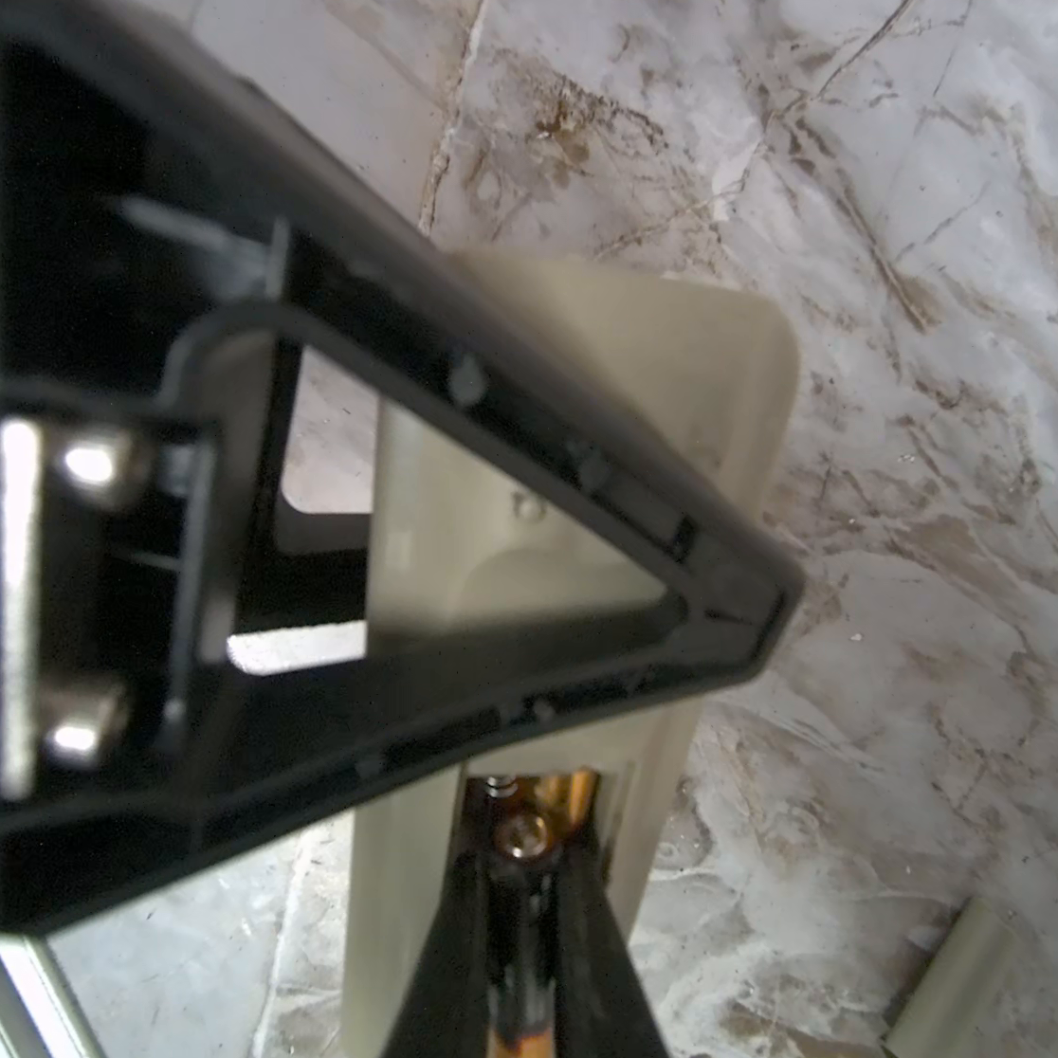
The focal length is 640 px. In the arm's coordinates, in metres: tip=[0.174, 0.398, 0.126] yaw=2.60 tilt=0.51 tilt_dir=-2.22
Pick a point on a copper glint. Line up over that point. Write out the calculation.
Copper glint: at (577, 794)
Spot straight below the gripper: (515, 884)
Offset right in the picture ~ 0.008 m
Offset up in the picture ~ 0.015 m
Picture right, in the arm's axes = (cos(yaw), sin(yaw)) = (cos(2.60), sin(2.60)) = (-0.857, 0.516)
Picture up, in the arm's axes = (-sin(yaw), cos(yaw)) = (-0.516, -0.857)
Move = offset right * picture right + offset up * picture up = 0.008 * (-0.857, 0.516) + 0.015 * (-0.516, -0.857) = (-0.015, -0.009) m
Target = tip + move = (0.174, 0.398) + (-0.015, -0.009) = (0.159, 0.389) m
Length of the move = sqrt((-0.015)**2 + (-0.009)**2) = 0.017 m
Lined up already (within 0.02 m)? 0.017 < 0.02, so yes
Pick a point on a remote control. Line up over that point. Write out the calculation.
Remote control: at (720, 392)
Spot straight below the gripper: (515, 884)
Offset right in the picture ~ 0.021 m
Offset up in the picture ~ 0.063 m
Picture right, in the arm's axes = (cos(yaw), sin(yaw)) = (cos(2.60), sin(2.60)) = (-0.857, 0.516)
Picture up, in the arm's axes = (-sin(yaw), cos(yaw)) = (-0.516, -0.857)
Move = offset right * picture right + offset up * picture up = 0.021 * (-0.857, 0.516) + 0.063 * (-0.516, -0.857) = (-0.051, -0.043) m
Target = tip + move = (0.174, 0.398) + (-0.051, -0.043) = (0.123, 0.355) m
Length of the move = sqrt((-0.051)**2 + (-0.043)**2) = 0.067 m
Lined up already (within 0.02 m)? 0.067 >= 0.02, so no
